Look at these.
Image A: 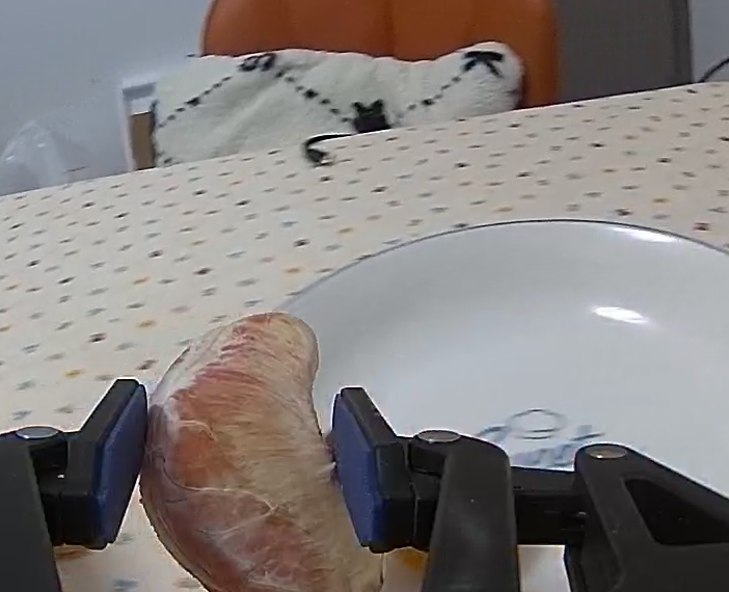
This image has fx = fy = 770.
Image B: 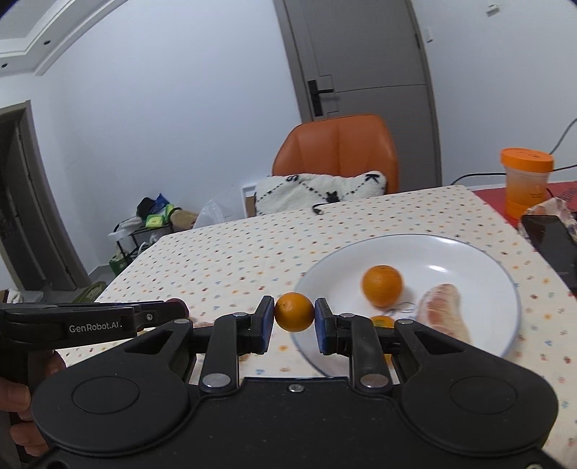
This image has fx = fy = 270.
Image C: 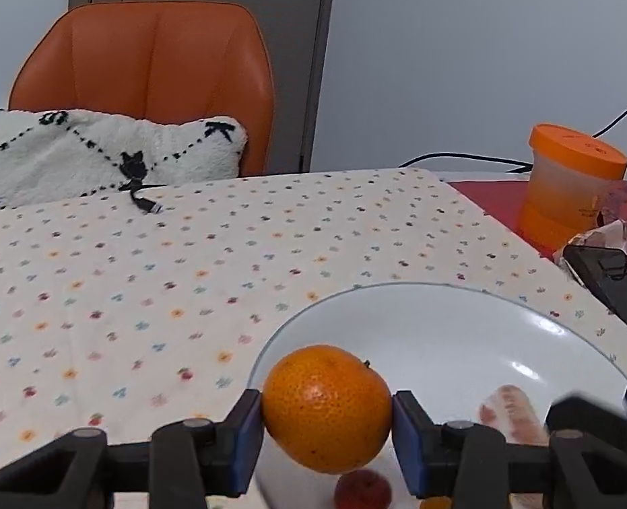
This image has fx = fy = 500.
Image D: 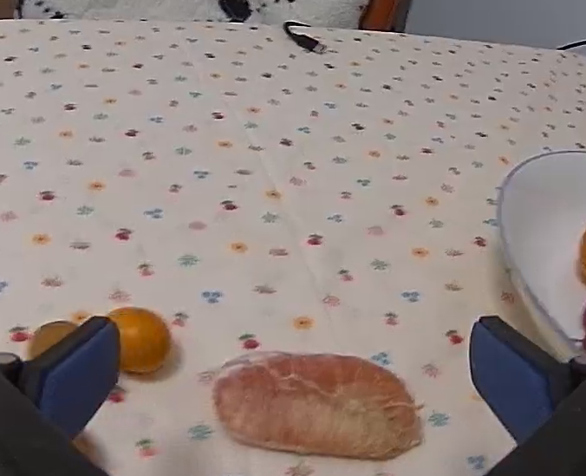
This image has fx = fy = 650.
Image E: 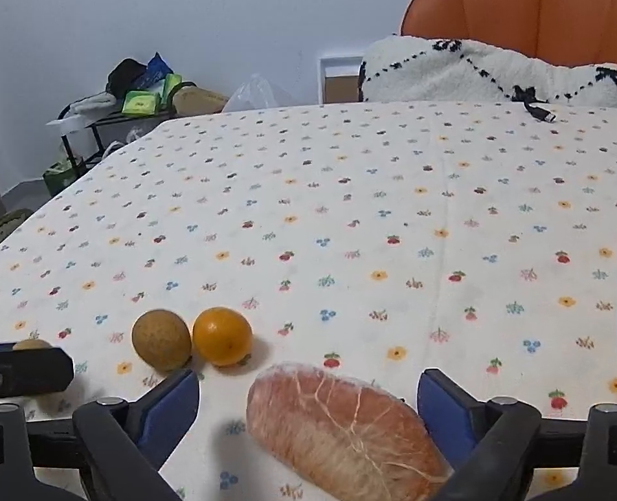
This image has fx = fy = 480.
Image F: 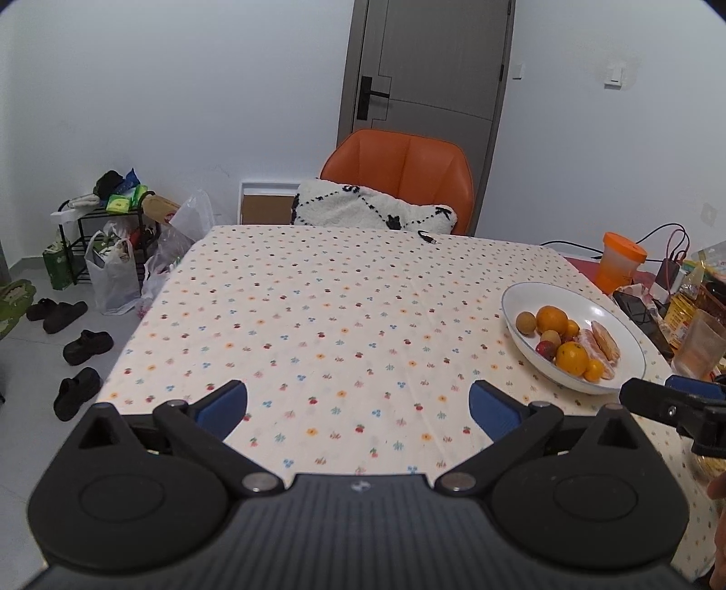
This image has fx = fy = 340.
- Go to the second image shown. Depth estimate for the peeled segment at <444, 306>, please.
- About 20.4 cm.
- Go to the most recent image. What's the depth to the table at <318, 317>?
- About 36.9 cm.
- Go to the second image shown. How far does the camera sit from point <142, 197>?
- About 190.1 cm.
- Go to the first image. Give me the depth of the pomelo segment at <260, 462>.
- About 12.0 cm.
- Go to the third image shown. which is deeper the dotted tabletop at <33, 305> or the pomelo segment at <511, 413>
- The dotted tabletop.
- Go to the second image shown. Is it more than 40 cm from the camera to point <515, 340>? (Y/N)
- N.
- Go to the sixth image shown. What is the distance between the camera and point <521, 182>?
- About 149.1 cm.
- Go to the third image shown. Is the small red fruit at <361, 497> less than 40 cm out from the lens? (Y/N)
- Y.
